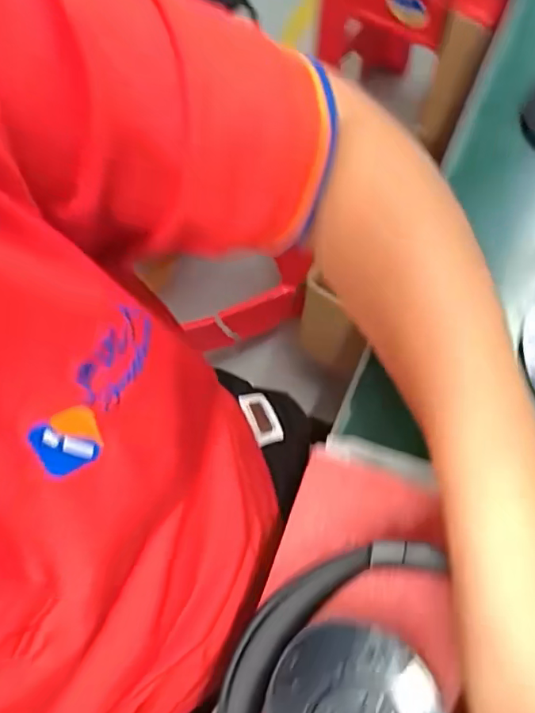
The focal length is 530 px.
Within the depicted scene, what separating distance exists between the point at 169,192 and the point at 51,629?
0.194 m

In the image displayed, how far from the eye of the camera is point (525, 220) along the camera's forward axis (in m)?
0.310

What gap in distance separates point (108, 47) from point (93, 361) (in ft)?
0.339

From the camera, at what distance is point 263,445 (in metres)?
0.492

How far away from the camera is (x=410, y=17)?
77.5 centimetres

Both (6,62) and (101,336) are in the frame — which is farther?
(101,336)

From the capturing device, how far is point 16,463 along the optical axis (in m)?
0.206

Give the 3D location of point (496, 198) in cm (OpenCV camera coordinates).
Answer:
(14.9, -9.7, 32.4)

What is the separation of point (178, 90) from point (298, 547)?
194mm

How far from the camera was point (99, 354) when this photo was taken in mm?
218

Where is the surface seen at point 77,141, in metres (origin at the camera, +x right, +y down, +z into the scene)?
(-0.055, -0.063, 0.185)

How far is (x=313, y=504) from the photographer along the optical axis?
258mm

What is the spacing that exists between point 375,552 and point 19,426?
150 millimetres

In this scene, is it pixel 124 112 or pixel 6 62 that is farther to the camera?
pixel 124 112

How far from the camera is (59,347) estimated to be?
206 mm

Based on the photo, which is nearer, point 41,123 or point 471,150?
point 41,123

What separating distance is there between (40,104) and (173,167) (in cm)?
4.3

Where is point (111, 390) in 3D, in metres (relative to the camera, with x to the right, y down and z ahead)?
(-0.059, 0.017, 0.229)

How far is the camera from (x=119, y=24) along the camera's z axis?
0.180 metres

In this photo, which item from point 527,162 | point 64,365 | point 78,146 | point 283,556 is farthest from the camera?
point 527,162

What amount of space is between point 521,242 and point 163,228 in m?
0.213

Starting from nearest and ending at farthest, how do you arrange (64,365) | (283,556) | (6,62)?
1. (6,62)
2. (64,365)
3. (283,556)

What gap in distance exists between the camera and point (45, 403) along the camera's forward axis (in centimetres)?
20.9
